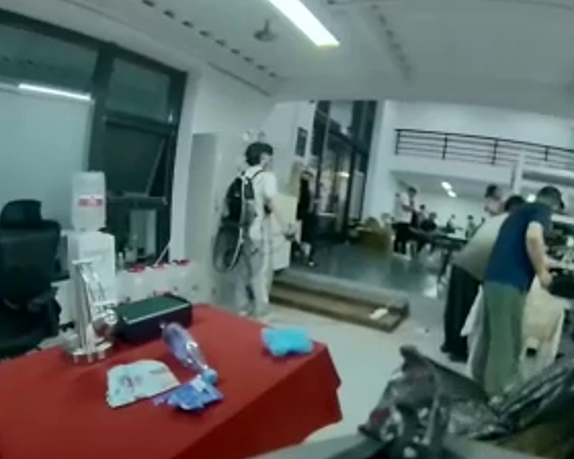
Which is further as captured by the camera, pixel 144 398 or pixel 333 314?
pixel 333 314

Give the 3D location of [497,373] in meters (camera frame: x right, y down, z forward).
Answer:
(1.202, 0.843, 1.390)

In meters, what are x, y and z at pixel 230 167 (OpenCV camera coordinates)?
(-0.611, -0.671, 3.480)

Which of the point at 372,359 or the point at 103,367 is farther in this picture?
the point at 372,359

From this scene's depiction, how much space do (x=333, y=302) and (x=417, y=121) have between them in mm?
3586

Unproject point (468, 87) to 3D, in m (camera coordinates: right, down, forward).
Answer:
(1.958, -1.745, 3.071)

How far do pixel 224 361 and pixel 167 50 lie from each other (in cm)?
337.4

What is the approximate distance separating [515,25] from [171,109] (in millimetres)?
3562

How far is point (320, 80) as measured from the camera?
4.09 meters

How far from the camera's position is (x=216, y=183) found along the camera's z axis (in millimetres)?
3366

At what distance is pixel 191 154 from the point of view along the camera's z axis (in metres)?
3.55

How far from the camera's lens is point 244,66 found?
391.3 centimetres

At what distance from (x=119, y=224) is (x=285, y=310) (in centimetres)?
208.4

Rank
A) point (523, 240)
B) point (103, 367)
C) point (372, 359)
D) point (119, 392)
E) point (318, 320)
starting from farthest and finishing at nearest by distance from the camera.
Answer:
point (318, 320) > point (372, 359) > point (523, 240) > point (103, 367) > point (119, 392)

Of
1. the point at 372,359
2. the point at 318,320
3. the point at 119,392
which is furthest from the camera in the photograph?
the point at 318,320

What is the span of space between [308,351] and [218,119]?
354.9cm

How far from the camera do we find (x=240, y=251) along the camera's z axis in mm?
3302

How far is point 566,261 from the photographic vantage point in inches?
78.63

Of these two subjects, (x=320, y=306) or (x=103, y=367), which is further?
(x=320, y=306)

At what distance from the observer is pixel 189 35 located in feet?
10.50

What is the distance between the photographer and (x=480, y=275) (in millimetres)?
2077

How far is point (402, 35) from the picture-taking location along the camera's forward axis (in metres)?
2.65

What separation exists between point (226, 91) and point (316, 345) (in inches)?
145.52
